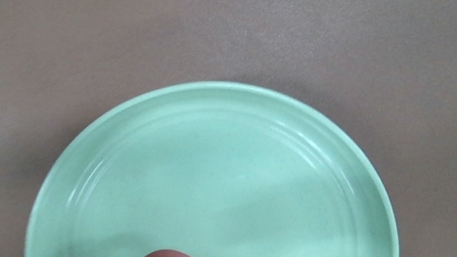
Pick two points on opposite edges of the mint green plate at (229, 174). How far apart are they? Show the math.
Actual size ≈ 18.5 cm
Edge pixels: (37, 200), (396, 226)
Size in pixels = sqrt((396 - 37)^2 + (226 - 200)^2) = 360 px
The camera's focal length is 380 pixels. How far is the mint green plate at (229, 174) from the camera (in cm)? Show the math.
Depth = focal length * actual size / size in pixels = 380 * 18.5 / 360 = 19.5 cm
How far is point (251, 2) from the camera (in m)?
0.201
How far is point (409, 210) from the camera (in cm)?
21.7
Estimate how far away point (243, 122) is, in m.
0.204
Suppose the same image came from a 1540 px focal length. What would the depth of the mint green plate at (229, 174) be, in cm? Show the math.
Depth = focal length * actual size / size in pixels = 1540 * 18.5 / 360 = 79.1 cm
